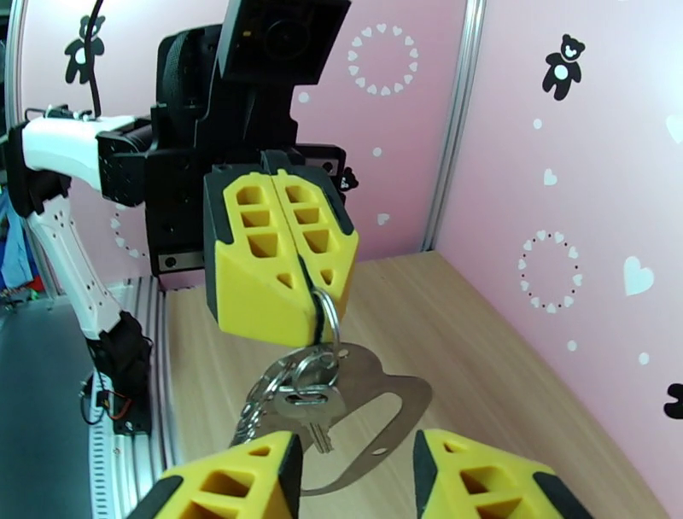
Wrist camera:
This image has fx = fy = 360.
distance camera to the surface at (416, 295): 0.811 m
depth of the small grey key @ (317, 424): 0.114 m
the surface at (495, 63) z distance from camera: 0.696 m
estimated 3D distance, the surface at (422, 17) to the small grey key @ (317, 424): 0.894 m
estimated depth of the surface at (564, 157): 0.582 m
the surface at (207, 51) depth from viewpoint: 0.161 m
